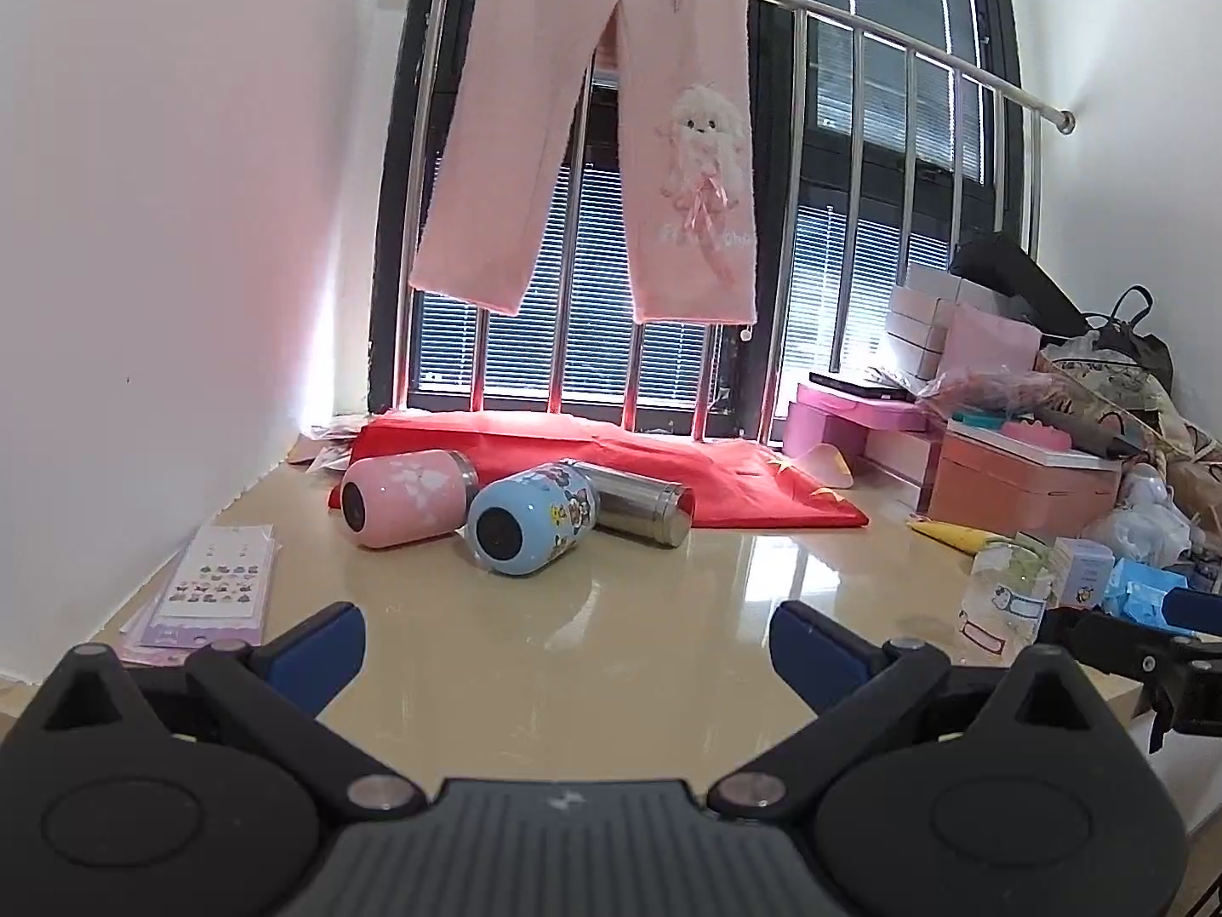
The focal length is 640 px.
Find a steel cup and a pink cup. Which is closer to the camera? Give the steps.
Steel cup: at (641, 512), depth: about 62.4 cm
Pink cup: at (401, 501), depth: about 53.9 cm
Compare the depths: 53.9 < 62.4
Closer: pink cup
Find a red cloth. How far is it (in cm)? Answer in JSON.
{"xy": [643, 452], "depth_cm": 87.1}
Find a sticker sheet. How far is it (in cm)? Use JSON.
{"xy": [219, 583], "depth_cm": 44.4}
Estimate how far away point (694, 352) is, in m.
1.184
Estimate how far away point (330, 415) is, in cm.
106.7
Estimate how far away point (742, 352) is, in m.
1.168
